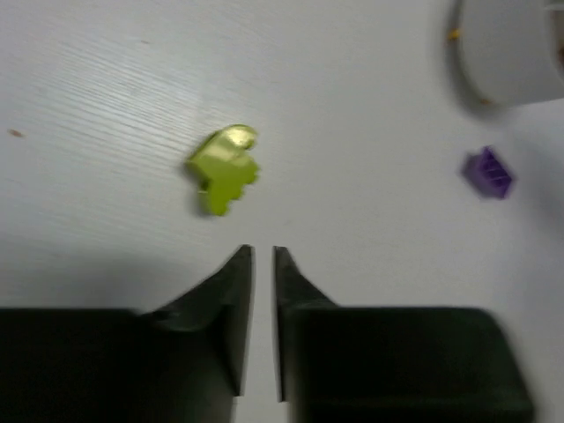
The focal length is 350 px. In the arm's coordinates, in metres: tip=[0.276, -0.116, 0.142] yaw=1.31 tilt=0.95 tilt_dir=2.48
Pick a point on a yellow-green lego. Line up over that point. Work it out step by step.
Yellow-green lego: at (222, 163)
Where the gripper would land: (188, 231)
Offset right in the picture ≈ 0.016 m
Offset up in the picture ≈ 0.049 m
Picture right, in the arm's axes = (cos(yaw), sin(yaw)) = (cos(1.31), sin(1.31)) = (0.258, 0.966)
Picture up, in the arm's axes = (-sin(yaw), cos(yaw)) = (-0.966, 0.258)
Move = offset right × picture right + offset up × picture up = 0.016 × (0.258, 0.966) + 0.049 × (-0.966, 0.258) = (-0.043, 0.028) m
Goal = tip + move = (0.276, -0.116) + (-0.043, 0.028) = (0.233, -0.088) m
Length of the move = √((-0.043)² + 0.028²) = 0.051 m
Lined up already (within 0.02 m)? 0.051 ≥ 0.02, so no
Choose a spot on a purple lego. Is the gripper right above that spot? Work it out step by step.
Purple lego: at (486, 172)
Where the gripper would land: (188, 231)
Offset right in the picture ≈ 0.321 m
Offset up in the picture ≈ 0.056 m
Picture right, in the arm's axes = (cos(yaw), sin(yaw)) = (cos(1.31), sin(1.31)) = (0.258, 0.966)
Picture up, in the arm's axes = (-sin(yaw), cos(yaw)) = (-0.966, 0.258)
Move = offset right × picture right + offset up × picture up = 0.321 × (0.258, 0.966) + 0.056 × (-0.966, 0.258) = (0.029, 0.325) m
Goal = tip + move = (0.276, -0.116) + (0.029, 0.325) = (0.305, 0.209) m
Length of the move = √(0.029² + 0.325²) = 0.326 m
Lined up (within 0.02 m)? 0.326 ≥ 0.02, so no
